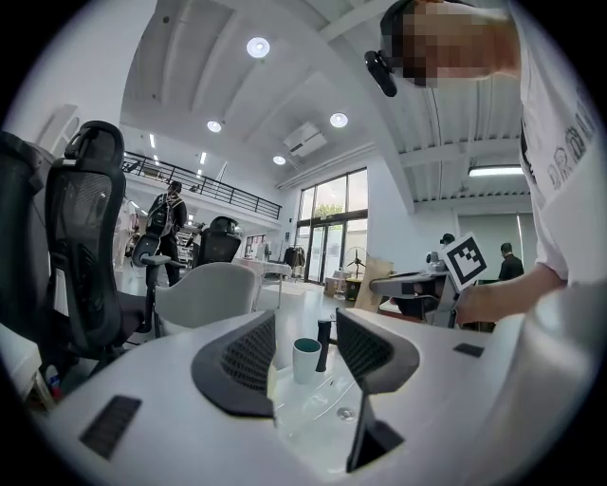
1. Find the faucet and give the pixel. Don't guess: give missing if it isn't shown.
missing
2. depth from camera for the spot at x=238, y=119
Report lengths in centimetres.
Roughly 413 centimetres.
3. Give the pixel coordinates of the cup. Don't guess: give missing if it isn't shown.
x=305, y=359
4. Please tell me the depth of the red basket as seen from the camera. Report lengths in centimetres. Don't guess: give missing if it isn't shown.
missing
